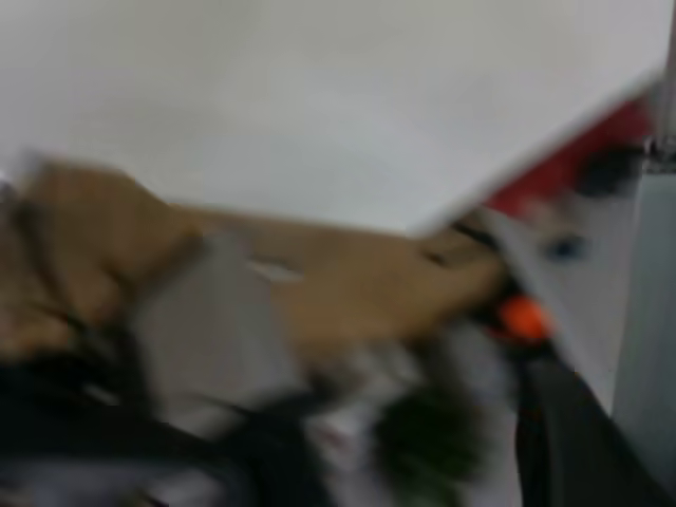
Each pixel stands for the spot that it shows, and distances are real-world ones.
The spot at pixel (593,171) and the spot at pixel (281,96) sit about 1.094 m from each other.
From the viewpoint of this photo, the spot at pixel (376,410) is 4.082 m away.
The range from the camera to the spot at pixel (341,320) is 3.099 m.
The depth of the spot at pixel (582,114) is 0.665 m.
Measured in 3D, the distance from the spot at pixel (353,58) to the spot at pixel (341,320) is 2.706 m.
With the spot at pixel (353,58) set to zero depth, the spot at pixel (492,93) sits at 0.120 m.
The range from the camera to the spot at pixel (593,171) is 1.363 m.
